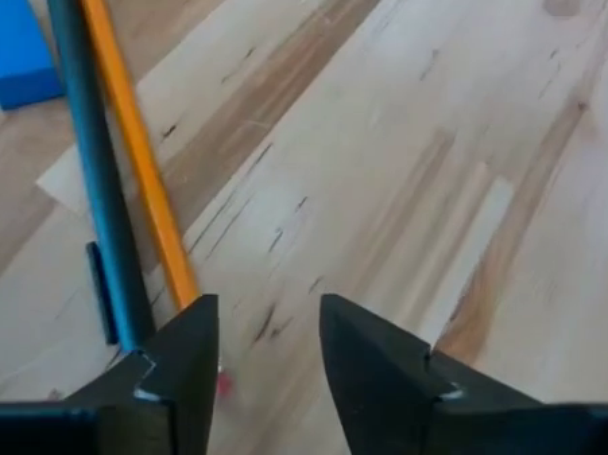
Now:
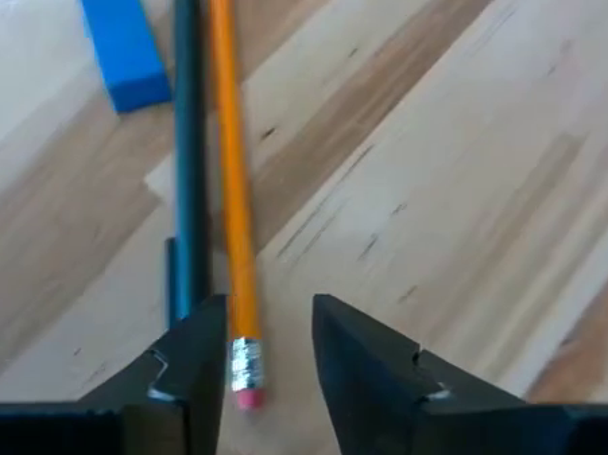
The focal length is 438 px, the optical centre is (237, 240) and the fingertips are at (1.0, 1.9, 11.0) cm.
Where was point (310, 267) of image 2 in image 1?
[221, 261]
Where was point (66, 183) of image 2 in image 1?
out of view
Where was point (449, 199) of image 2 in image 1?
[347, 191]
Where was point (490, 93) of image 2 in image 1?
[377, 91]
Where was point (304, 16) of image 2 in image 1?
[199, 16]
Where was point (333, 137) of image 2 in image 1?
[235, 135]
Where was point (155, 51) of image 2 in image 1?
[44, 46]
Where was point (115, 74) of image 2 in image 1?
out of view
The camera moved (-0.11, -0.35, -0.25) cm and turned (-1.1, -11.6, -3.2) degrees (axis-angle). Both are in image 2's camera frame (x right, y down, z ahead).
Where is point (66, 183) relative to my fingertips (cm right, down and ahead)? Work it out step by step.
Same point in image 1: out of view, so can't triangulate
Estimated depth ≈ 14.2 cm
Right of the camera = (x − centre x) × depth ÷ focal length = (66 − 237) × 14.2 ÷ 438 = -5.5 cm
Down from the camera = (y − centre y) × depth ÷ focal length = (183 − 240) × 14.2 ÷ 438 = -1.8 cm
From the fingertips = (right, down, depth) − fingertips = (-5.5, -1.8, 14.2) − (1.0, 1.9, 11.0) = (-6.5, -3.7, 3.2) cm
Between the fingers? no
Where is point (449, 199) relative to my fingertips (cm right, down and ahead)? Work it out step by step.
Same point in image 1: (347, 191)
Lens distortion: small
Corrected for the turn = (347, 191) rotated by (1.1, 11.6, 3.2) degrees = (451, 188)
Shift in y = 188 − 199 = -11 px
Pixels from centre = 188 − 240 = -52 px
Depth = (focal length × move down − pixels from centre × move ahead) ÷ shift = (438 × (-0.35) − (-52) × (-0.25)) ÷ (-11) = (-153.3 − 13) ÷ (-11) = -166.3 ÷ (-11) = 15.1 cm
Right of the camera = (x − centre x) × depth ÷ focal length = (449 − 237) × 15.1 ÷ 438 = 7.3 cm
Down from the camera = (y − centre y) × depth ÷ focal length = (199 − 240) × 15.1 ÷ 438 = -1.4 cm
From the fingertips = (right, down, depth) − fingertips = (7.3, -1.4, 15.1) − (1.0, 1.9, 11.0) = (6.3, -3.3, 4.1) cm
Between the fingers? no
